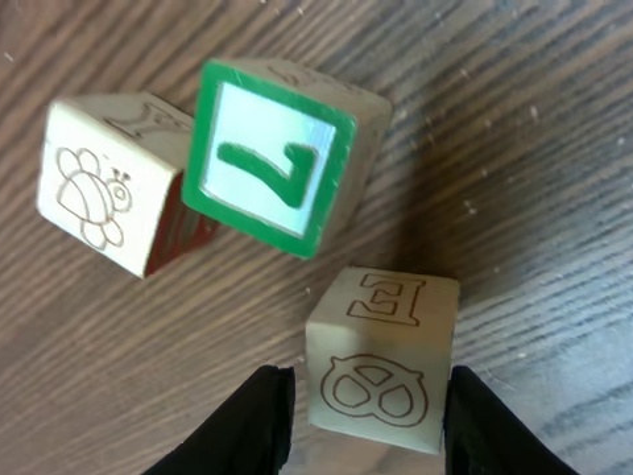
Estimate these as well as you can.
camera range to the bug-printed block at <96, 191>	3.8 in.
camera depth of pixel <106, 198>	3.8 in.
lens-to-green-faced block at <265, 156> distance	3.1 in.
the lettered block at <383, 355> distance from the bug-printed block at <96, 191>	2.8 in.
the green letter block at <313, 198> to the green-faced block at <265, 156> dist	0.5 in.
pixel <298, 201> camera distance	3.1 in.
